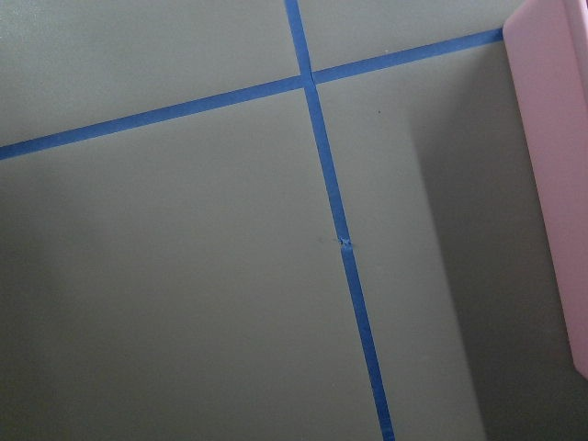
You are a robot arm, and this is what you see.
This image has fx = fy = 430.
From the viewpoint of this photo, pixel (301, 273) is 35.6 cm away.
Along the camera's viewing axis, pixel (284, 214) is 35.2 cm out.
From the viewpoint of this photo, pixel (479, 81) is 34.2 cm away.
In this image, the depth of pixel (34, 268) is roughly 35.5 cm.
